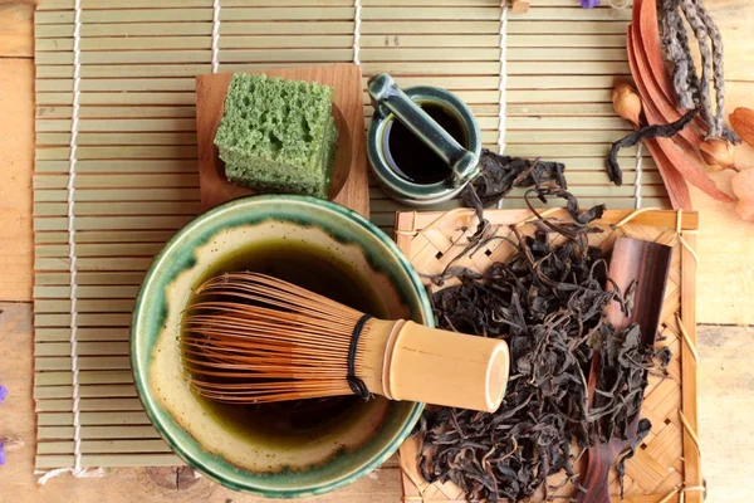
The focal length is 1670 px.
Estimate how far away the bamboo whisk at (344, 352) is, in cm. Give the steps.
Endpoints: (180, 335), (508, 347)
Real size ≈ 12.5 cm
Size in pixels = √((508 − 180)² + (347 − 335)²) = 328 px
Distance from the camera = focal length × real size / size in pixels = 1670 × 12.5 / 328 = 63.6 cm
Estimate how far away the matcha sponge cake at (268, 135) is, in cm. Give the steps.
Endpoints: (275, 76), (275, 192)
Real size ≈ 4.5 cm
Size in pixels = 192 − 76 = 116 px
Distance from the camera = focal length × real size / size in pixels = 1670 × 4.5 / 116 = 64.8 cm
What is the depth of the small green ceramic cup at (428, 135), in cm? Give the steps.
Endpoints: (422, 86), (422, 206)
Real size ≈ 4.8 cm
Size in pixels = 206 − 86 = 120 px
Distance from the camera = focal length × real size / size in pixels = 1670 × 4.8 / 120 = 66.8 cm
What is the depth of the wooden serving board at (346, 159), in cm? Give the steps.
Endpoints: (196, 142), (365, 142)
Real size ≈ 7.0 cm
Size in pixels = 365 − 196 = 169 px
Distance from the camera = focal length × real size / size in pixels = 1670 × 7.0 / 169 = 69.2 cm
